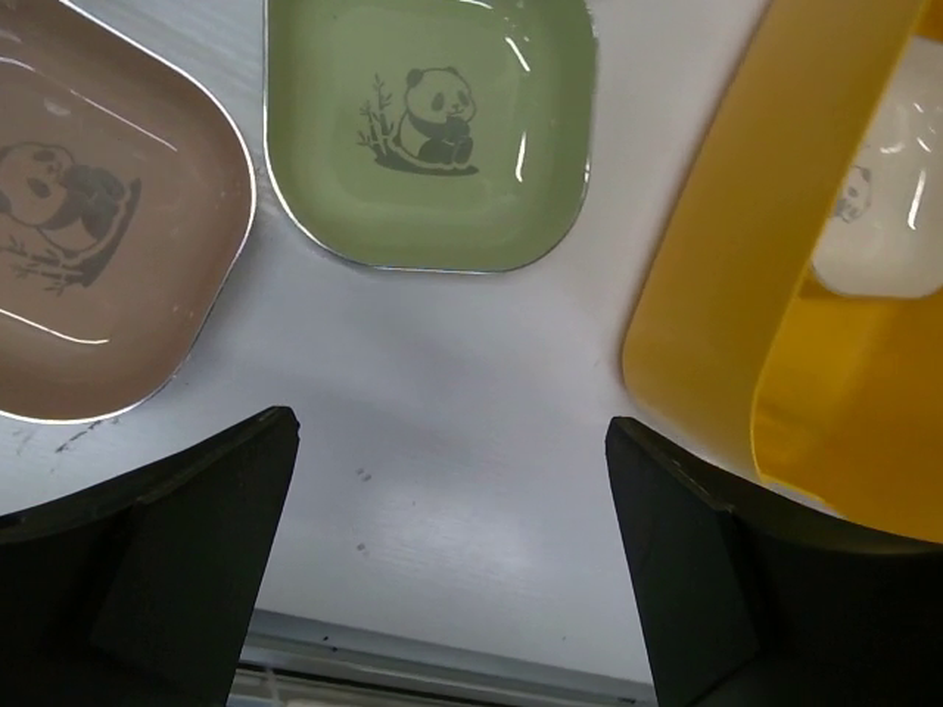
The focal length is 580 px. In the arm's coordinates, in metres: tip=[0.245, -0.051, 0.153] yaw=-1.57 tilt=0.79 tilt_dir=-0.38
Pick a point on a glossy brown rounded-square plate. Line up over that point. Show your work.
Glossy brown rounded-square plate: at (128, 183)
Where the gripper would land: (357, 347)
Offset right in the image ≈ -0.093 m
Offset up in the image ≈ 0.073 m
Image right, in the arm's axes = (cos(yaw), sin(yaw)) = (cos(-1.57), sin(-1.57)) = (0.001, -1.000)
Image up, in the arm's axes = (-sin(yaw), cos(yaw)) = (1.000, 0.001)
Move = offset right × image right + offset up × image up = -0.093 × (0.001, -1.000) + 0.073 × (1.000, 0.001) = (0.073, 0.093) m
Target = tip + move = (0.245, -0.051) + (0.073, 0.093) = (0.318, 0.042) m
Distance to move = √(0.073² + 0.093²) = 0.118 m
Lined up before the move (within 0.02 m)? 0.118 ≥ 0.02, so no
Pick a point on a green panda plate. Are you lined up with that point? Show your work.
Green panda plate: at (430, 121)
Where the gripper would land: (357, 347)
Offset right in the image ≈ 0.036 m
Offset up in the image ≈ 0.107 m
Image right, in the arm's axes = (cos(yaw), sin(yaw)) = (cos(-1.57), sin(-1.57)) = (0.001, -1.000)
Image up, in the arm's axes = (-sin(yaw), cos(yaw)) = (1.000, 0.001)
Move = offset right × image right + offset up × image up = 0.036 × (0.001, -1.000) + 0.107 × (1.000, 0.001) = (0.107, -0.036) m
Target = tip + move = (0.245, -0.051) + (0.107, -0.036) = (0.352, -0.087) m
Distance to move = √(0.107² + (-0.036)²) = 0.113 m
Lined up (within 0.02 m)? 0.113 ≥ 0.02, so no
